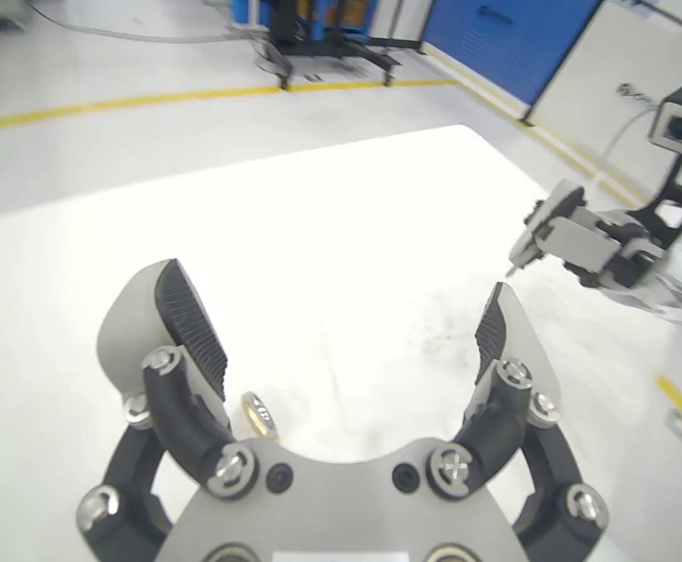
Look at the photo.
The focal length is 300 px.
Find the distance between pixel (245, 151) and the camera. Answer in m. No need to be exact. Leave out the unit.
1.5
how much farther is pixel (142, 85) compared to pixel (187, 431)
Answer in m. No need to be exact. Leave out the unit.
1.6
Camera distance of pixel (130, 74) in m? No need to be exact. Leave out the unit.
1.7
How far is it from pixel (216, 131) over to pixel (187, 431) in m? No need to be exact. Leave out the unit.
1.8
